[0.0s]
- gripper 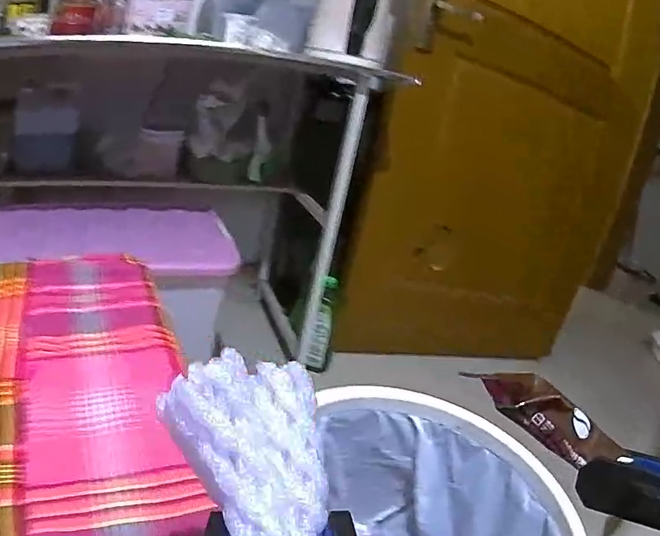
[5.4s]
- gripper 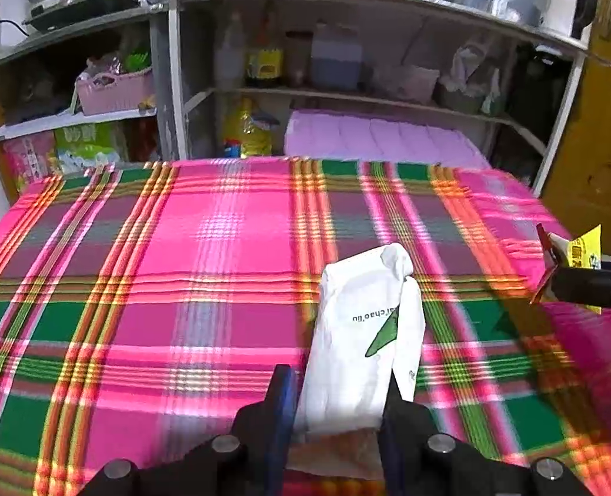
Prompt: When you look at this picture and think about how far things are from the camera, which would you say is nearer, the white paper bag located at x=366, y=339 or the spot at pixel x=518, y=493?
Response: The spot at pixel x=518, y=493

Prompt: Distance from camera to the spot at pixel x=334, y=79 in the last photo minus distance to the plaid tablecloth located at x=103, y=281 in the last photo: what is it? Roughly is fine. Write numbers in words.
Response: Eighty-one centimetres

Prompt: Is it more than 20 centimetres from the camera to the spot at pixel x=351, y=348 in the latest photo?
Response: No

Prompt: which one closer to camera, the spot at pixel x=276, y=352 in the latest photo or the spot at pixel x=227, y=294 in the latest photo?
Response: The spot at pixel x=276, y=352 in the latest photo

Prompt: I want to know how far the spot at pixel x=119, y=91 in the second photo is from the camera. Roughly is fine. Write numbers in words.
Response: Seventy-seven centimetres

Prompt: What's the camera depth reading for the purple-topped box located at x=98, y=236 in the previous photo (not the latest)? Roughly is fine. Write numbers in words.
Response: Ninety-five centimetres

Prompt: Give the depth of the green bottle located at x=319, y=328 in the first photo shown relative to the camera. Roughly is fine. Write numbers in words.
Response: One hundred twenty centimetres

